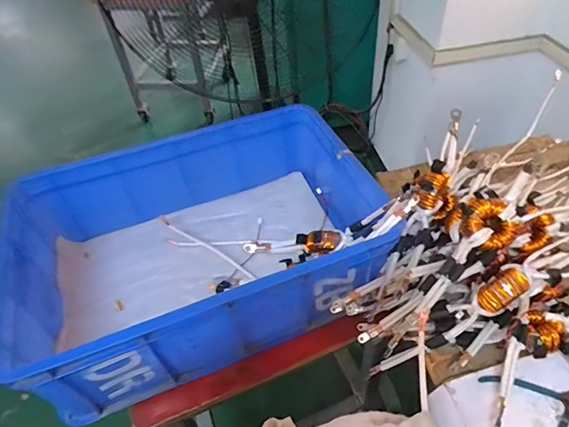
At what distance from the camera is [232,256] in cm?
85.3

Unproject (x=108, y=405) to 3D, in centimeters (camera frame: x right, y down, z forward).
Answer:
(-27.5, 30.2, 66.1)

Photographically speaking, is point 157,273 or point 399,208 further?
point 157,273

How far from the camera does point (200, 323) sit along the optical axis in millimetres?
607

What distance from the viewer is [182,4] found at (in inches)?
79.59

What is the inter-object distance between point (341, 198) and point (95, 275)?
1.725 ft

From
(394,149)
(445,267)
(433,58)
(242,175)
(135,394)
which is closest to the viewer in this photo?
(445,267)

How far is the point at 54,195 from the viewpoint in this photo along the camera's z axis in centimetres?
80.9

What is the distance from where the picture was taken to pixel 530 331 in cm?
59.0

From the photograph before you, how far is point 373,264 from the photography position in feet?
2.170

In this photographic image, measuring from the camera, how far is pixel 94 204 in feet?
2.816

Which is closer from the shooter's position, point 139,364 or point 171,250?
point 139,364

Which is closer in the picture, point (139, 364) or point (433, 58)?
point (139, 364)

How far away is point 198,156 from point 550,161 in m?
0.811

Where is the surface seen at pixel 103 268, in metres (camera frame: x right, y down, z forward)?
(-0.361, 0.111, 0.845)

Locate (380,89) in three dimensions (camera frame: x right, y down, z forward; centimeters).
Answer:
(41.6, -53.8, 174.3)

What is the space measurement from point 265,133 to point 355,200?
246 millimetres

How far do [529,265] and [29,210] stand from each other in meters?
0.875

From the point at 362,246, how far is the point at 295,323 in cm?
20.8

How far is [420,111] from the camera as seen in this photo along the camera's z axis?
4.886 ft

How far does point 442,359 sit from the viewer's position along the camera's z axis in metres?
0.630

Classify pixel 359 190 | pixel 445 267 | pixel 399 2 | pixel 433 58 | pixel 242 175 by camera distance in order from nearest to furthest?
pixel 445 267 → pixel 359 190 → pixel 242 175 → pixel 433 58 → pixel 399 2

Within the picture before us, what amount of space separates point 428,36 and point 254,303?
1.311 meters
